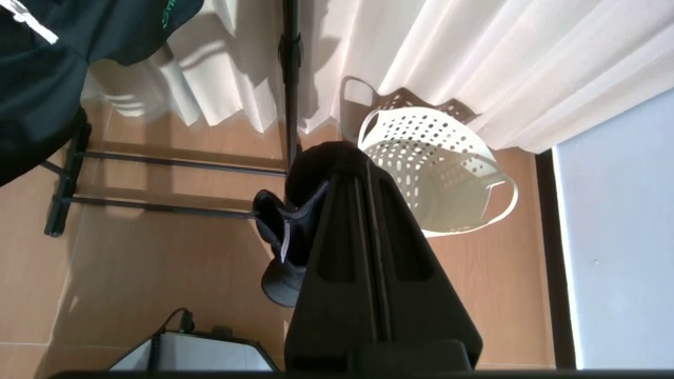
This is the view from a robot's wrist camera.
Checking: how far is the spot at (114, 151) from my camera right now?
A. 1185 mm
B. 581 mm
C. 2418 mm
D. 285 mm
A.
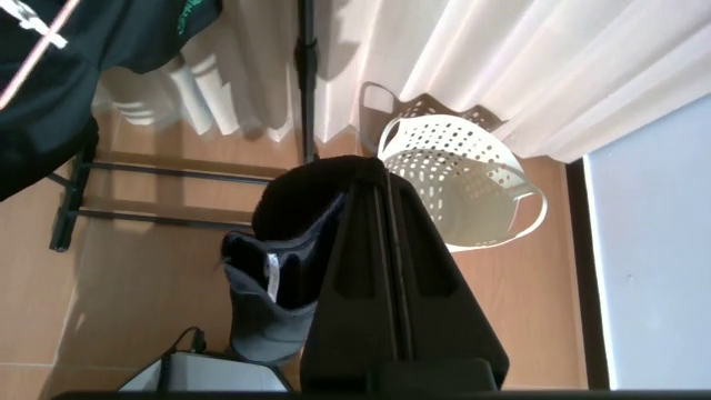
Checking: how far is the spot at (61, 309) from my camera right now?
A. 1057 mm
B. 1530 mm
A.
